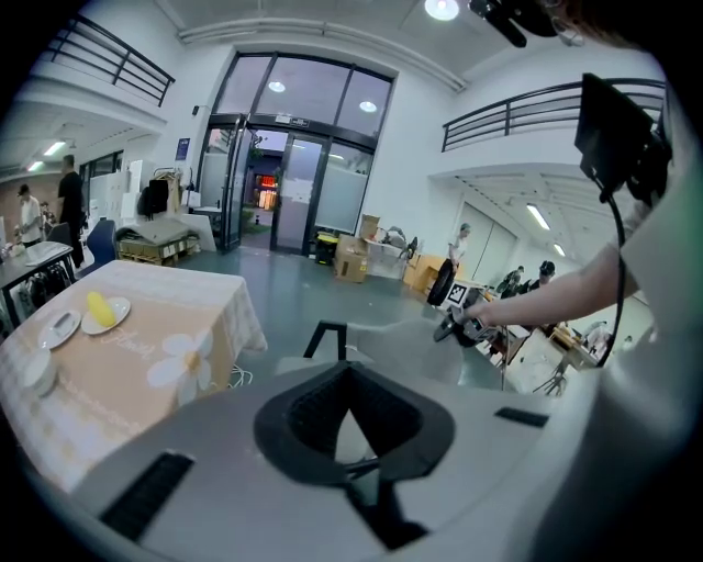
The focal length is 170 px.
* **Euclidean distance the surface at (346,163) to the surface at (237,182):** 2.11 meters.
* **the surface at (243,170) camera range:** 2.49 meters.
* **estimated depth of the surface at (237,182):** 2.42 meters.
